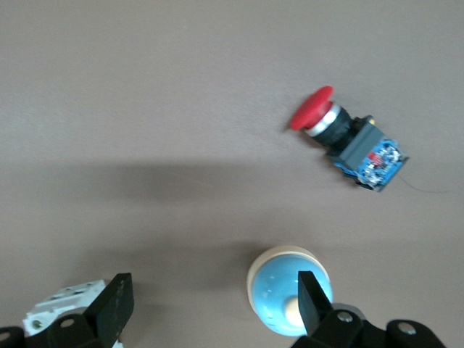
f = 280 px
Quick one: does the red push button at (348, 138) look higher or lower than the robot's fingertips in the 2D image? higher
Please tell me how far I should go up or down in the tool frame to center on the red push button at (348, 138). 3.2 inches up
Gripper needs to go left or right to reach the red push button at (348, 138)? right
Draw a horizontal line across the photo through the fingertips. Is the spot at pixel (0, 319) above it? no
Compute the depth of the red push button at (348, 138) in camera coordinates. 7.6 inches
